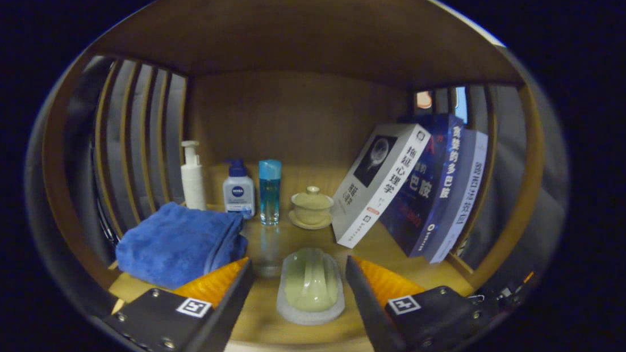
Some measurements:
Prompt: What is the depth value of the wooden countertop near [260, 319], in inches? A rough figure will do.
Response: Depth: 5 in.

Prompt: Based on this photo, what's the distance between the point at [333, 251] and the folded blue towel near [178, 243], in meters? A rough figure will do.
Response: Close to 0.23 m.

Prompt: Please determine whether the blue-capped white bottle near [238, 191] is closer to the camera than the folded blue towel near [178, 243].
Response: No

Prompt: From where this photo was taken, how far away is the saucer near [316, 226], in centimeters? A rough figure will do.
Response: The depth is 32 cm.

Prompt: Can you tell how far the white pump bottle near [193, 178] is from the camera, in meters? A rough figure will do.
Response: Estimated at 0.29 m.

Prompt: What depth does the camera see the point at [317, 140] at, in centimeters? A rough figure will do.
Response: I'd estimate 39 cm.

